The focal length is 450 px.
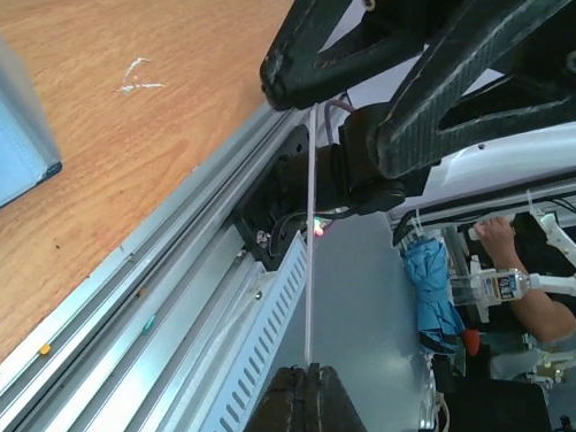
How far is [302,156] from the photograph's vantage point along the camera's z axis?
1.470ft

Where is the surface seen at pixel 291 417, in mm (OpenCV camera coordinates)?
(1, 32, 70)

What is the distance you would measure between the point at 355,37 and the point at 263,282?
27.8 centimetres

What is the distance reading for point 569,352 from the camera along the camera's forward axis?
3155 millimetres

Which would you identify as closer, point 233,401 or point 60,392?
point 60,392

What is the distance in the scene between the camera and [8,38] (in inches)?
9.48

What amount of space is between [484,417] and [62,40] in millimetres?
1477

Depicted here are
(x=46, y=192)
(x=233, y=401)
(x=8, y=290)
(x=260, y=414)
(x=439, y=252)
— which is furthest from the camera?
(x=439, y=252)

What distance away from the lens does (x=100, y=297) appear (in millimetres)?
261

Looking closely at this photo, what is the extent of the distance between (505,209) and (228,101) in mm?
517

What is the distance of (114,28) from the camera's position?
30.9 centimetres

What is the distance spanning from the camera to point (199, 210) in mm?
350

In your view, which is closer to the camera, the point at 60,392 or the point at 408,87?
the point at 408,87

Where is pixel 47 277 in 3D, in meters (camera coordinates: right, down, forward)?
(-0.123, 0.032, 0.232)

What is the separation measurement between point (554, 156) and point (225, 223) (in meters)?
0.276

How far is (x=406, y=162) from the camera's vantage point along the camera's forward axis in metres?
0.110

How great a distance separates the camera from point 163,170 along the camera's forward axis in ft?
1.060

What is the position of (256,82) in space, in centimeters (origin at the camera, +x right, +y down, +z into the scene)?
(-3.2, -13.9, 47.2)

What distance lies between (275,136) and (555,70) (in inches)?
14.44

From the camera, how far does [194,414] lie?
0.959 feet

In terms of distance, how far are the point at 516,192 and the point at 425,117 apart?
2.262ft

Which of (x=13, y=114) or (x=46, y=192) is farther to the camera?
(x=46, y=192)

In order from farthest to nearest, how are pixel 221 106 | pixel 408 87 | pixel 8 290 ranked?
pixel 221 106
pixel 8 290
pixel 408 87
